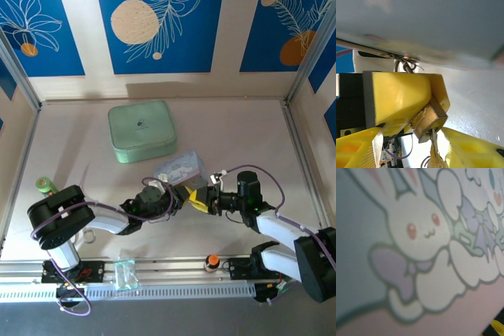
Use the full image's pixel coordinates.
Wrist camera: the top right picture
Seen from my wrist camera, is the small brass-gold block-shaped padlock @ <430, 118> above or below my line, and how far, in mm? Use a full sentence.

To bring the jaws onto the small brass-gold block-shaped padlock @ <430, 118> vertically in the wrist view, the gripper should travel 20 mm up.

what is distance of the small brass-gold block-shaped padlock @ <430, 118> to the camera
(Unit: mm) Use a full sentence.

From the lens, the small brass-gold block-shaped padlock @ <430, 118> is about 78 mm away.

Relative to my fingertips, how far to the side is the small brass-gold block-shaped padlock @ <430, 118>, in mm? Use a full sentence.

Compared with the fingertips, the small brass-gold block-shaped padlock @ <430, 118> sits off to the side by 11 mm to the right.

